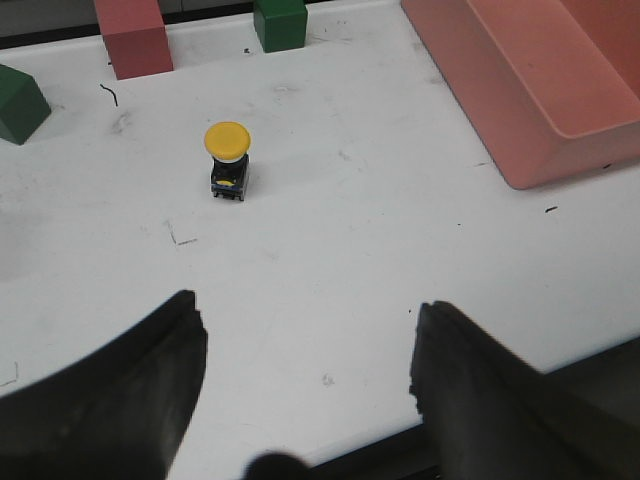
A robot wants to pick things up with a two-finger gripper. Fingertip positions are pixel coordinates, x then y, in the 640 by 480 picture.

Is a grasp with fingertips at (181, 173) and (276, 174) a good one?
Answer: Yes

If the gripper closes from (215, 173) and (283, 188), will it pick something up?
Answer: No

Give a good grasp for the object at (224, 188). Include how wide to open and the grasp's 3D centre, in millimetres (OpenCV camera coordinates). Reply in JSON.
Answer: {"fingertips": [[194, 162], [262, 157]], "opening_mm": 59, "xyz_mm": [-81, -51, 433]}

